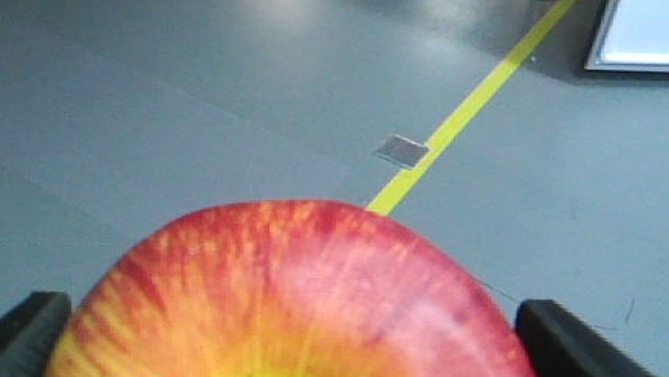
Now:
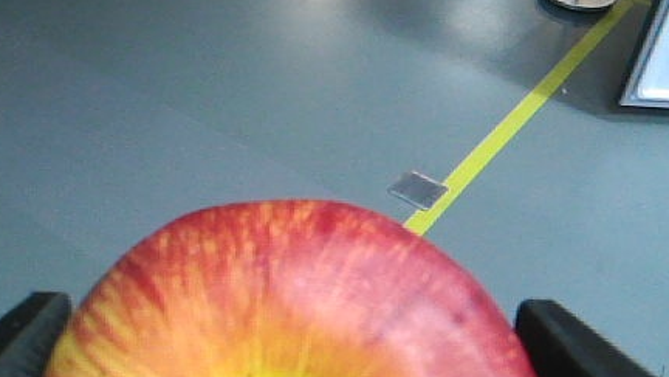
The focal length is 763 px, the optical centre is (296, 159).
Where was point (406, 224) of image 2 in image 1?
[391, 181]
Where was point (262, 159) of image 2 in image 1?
[253, 127]
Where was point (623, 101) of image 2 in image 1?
[588, 66]
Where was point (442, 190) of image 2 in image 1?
[424, 150]
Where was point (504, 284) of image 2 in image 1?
[485, 231]
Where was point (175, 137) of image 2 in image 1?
[169, 109]
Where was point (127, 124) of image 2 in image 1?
[122, 99]
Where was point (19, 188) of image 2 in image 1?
[22, 159]
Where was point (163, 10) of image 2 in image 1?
out of view
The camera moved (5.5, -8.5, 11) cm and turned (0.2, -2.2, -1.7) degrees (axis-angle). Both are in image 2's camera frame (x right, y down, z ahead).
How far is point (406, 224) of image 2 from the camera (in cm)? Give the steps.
Match in image 1: (391, 181)
Lens distortion: small
Without the rotation = (391, 181) rotated by (-0.2, 2.2, 1.7) degrees = (420, 187)
Parallax in y = 187 − 224 = -37 px
Pixels from centre = 187 − 159 = 28 px
Depth = (focal length × move down − pixels from centre × move ahead) ÷ parallax = (763 × (-8.5) − 28 × 11) ÷ (-37) = (-6485.5 − 308) ÷ (-37) = -6793.5 ÷ (-37) = 183.6 cm
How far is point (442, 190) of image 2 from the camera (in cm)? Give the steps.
Match in image 1: (424, 150)
Lens distortion: small
Without the rotation = (424, 150) rotated by (-0.2, 2.2, 1.7) degrees = (454, 157)
Parallax in y = 157 − 190 = -33 px
Pixels from centre = 157 − 159 = -2 px
Depth = (focal length × move down − pixels from centre × move ahead) ÷ parallax = (763 × (-8.5) − (-2) × 11) ÷ (-33) = (-6485.5 − (-22)) ÷ (-33) = -6463.5 ÷ (-33) = 195.9 cm
